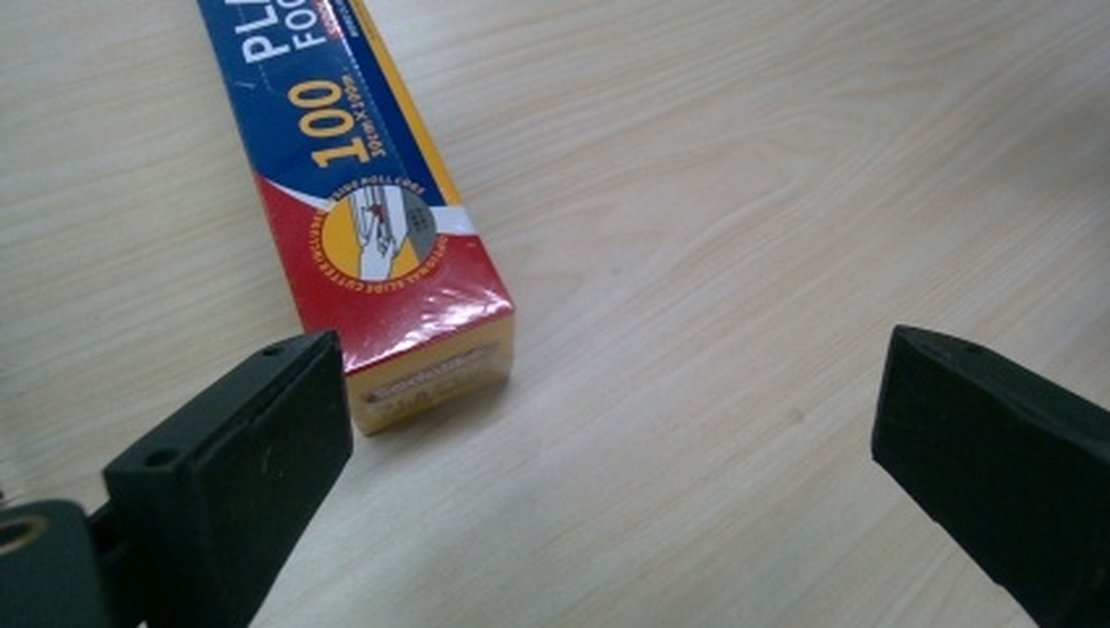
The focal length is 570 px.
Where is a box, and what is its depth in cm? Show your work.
Position in the image: (393, 281)
Opposite edges: (274, 227), (434, 148)
Size in the image = √((434 - 274)² + (227 - 148)²) = 178 px
Physical size ≈ 5.0 cm
Distance from the camera = focal length · physical size / size in the image = 570 · 5.0 / 178 = 16.0 cm
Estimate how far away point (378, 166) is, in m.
0.164
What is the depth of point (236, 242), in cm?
20.5
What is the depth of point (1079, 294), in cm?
24.6
